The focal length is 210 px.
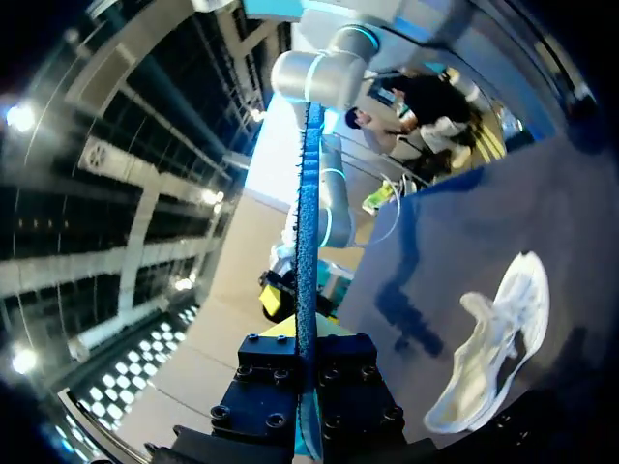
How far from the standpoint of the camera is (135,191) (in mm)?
3011

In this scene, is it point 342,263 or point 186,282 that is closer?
point 342,263

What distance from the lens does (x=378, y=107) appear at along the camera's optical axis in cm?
217.2

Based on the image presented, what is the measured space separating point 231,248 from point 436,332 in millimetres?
2462

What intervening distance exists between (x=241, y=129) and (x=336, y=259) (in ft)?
17.74

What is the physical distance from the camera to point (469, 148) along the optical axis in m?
1.29

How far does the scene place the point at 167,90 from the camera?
2.56m

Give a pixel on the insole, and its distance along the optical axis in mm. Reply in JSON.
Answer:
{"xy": [305, 203], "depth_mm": 81}

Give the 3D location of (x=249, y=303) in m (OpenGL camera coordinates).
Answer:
(-0.805, -0.909, -2.618)

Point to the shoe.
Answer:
[493,348]

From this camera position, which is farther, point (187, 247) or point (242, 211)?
point (187, 247)

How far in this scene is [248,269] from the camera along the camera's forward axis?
8.288 feet

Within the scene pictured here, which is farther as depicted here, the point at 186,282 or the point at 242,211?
the point at 186,282

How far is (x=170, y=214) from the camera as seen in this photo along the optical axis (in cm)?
442.5

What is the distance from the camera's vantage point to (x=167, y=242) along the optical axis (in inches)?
181.95

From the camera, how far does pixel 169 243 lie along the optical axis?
4.71 m

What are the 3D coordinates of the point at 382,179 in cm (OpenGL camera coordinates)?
(84.3, 64.9, -214.9)

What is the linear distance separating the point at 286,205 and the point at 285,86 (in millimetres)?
2009

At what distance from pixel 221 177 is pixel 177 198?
1.79 metres
